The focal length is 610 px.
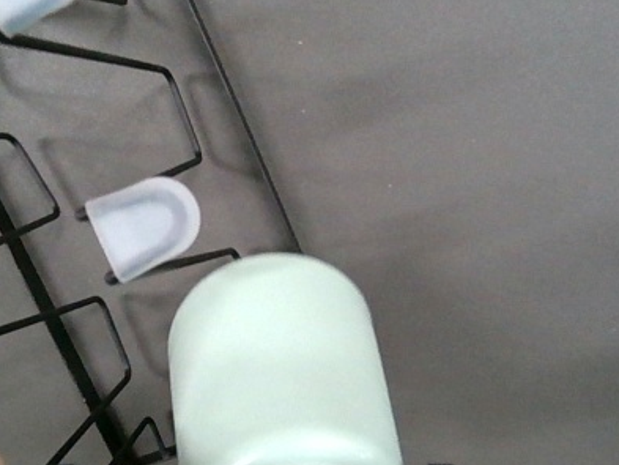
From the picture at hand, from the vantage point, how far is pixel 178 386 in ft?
0.58

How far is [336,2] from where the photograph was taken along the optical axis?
0.28m

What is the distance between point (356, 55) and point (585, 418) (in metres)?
0.21

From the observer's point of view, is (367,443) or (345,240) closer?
(367,443)

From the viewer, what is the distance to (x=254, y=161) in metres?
0.29

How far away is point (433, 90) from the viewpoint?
0.29 m

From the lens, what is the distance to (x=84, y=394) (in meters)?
0.31

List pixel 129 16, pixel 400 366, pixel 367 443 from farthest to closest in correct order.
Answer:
pixel 400 366 → pixel 129 16 → pixel 367 443

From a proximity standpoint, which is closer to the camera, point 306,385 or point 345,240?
point 306,385

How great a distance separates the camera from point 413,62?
0.936 ft

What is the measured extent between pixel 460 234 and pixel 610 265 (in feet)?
0.24

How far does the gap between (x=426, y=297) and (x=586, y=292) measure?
0.252 feet

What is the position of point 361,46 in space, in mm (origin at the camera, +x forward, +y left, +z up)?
(285, -23, 84)

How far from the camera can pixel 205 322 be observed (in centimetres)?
18.2

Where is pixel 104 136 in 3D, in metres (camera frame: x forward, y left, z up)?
(0.293, 0.099, 0.046)

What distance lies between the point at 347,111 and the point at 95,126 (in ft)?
0.40

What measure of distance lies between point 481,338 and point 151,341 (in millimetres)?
166

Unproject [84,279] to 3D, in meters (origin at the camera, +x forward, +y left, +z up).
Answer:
(0.303, 0.115, -0.024)

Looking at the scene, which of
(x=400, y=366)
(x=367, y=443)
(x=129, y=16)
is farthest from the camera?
(x=400, y=366)

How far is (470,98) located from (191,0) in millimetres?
135

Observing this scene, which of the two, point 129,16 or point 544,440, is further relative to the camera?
point 544,440

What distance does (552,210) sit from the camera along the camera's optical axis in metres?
0.29

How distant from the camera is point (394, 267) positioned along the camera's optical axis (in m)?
0.30
